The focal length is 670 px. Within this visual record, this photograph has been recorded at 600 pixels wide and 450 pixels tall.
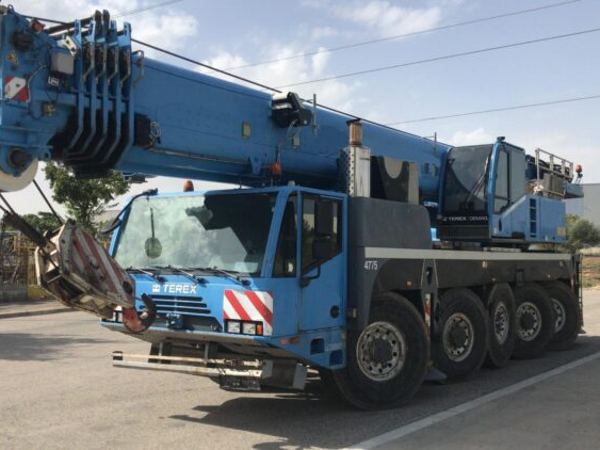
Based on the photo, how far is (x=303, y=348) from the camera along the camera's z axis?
6.56 m

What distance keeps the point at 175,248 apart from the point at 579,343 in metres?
9.62

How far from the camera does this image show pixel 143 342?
12.6m

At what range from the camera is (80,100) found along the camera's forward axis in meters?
5.74

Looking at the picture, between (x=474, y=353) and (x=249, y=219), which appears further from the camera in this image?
(x=474, y=353)

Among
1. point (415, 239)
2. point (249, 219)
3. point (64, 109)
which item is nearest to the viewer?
point (64, 109)

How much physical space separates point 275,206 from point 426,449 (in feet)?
8.58

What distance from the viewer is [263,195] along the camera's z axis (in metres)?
6.83

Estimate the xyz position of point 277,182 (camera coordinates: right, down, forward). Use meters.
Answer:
(-0.25, -0.48, 7.66)

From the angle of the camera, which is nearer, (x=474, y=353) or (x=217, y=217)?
(x=217, y=217)

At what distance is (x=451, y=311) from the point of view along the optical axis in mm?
8928

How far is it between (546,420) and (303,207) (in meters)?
3.30

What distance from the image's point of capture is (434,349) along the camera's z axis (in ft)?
28.7

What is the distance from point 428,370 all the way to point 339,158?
9.29 ft

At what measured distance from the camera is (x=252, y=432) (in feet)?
21.3

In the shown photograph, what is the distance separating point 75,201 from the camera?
22.4 meters

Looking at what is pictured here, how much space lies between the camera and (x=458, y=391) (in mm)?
8569

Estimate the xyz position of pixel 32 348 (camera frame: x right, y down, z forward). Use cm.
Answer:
(-506, 233, 1261)

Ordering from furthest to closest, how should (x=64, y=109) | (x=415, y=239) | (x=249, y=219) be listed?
(x=415, y=239), (x=249, y=219), (x=64, y=109)

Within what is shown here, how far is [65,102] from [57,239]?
1163 mm

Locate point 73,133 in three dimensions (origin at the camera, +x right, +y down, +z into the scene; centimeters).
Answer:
(-200, -80, 587)

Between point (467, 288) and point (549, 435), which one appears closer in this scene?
point (549, 435)

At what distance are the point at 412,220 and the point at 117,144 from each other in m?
3.74
